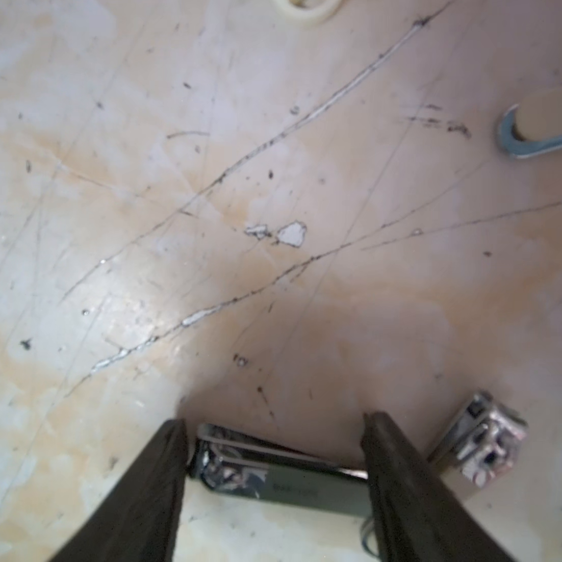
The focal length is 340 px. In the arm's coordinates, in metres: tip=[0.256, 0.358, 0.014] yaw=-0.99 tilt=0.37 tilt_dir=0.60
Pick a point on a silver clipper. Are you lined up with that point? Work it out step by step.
Silver clipper: pixel (277, 471)
Spot straight below the gripper: (271, 448)
Error right in the picture ≈ 0.002 m
Error up in the picture ≈ -0.005 m
Picture right, in the arm's axes = (cos(yaw), sin(yaw)) = (cos(-0.99), sin(-0.99)) = (0.549, -0.836)
Picture up, in the arm's axes = (-sin(yaw), cos(yaw)) = (0.836, 0.549)
Move = error right × picture right + error up × picture up = 0.002 × (0.549, -0.836) + (-0.005) × (0.836, 0.549) = (-0.003, -0.004) m
Goal = tip + move = (0.256, 0.358) + (-0.003, -0.004) = (0.253, 0.354) m
Length of the move = √((-0.003)² + (-0.004)²) = 0.005 m
Lined up (within 0.02 m)? 0.005 < 0.02, so yes
